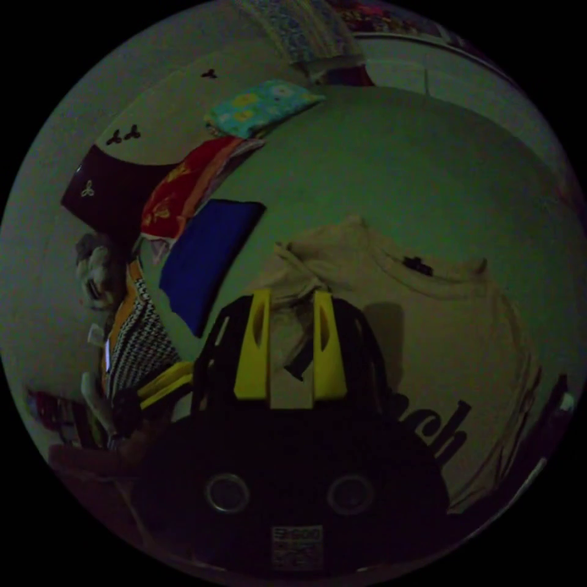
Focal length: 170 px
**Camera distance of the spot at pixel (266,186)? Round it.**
The spot at pixel (266,186) sits about 0.49 metres away.

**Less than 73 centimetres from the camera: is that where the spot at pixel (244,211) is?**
yes

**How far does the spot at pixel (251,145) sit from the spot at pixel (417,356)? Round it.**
Roughly 0.97 metres in a straight line.

